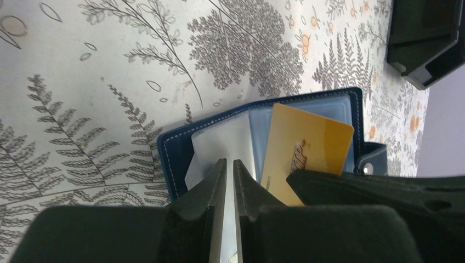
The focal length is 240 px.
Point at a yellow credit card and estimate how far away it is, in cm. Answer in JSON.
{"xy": [308, 138], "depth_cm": 14.8}
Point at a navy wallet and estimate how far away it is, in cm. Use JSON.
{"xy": [336, 104], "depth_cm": 15.7}
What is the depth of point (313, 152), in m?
0.148
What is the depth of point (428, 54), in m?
0.319
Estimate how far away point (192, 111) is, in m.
0.145
